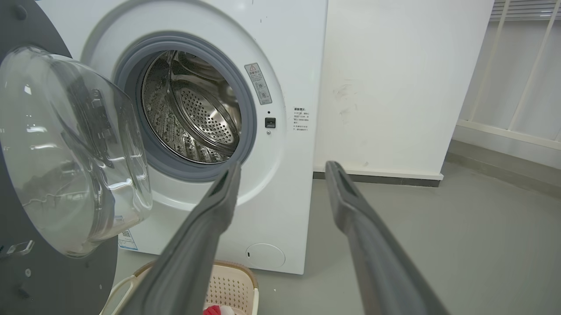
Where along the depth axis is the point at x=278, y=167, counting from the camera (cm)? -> Looks like 48.8 cm.
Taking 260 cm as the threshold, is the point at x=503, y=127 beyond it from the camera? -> No.
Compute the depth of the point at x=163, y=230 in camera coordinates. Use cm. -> The point at x=163, y=230 sits about 63.8 cm away.
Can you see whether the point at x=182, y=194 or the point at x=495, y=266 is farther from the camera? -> The point at x=495, y=266 is the farther one.
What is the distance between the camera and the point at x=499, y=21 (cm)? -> Maybe 98.8 cm.
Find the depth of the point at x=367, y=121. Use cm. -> I'd estimate 100.7 cm.
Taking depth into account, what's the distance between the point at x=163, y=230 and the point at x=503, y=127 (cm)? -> About 182.0 cm, straight-line.
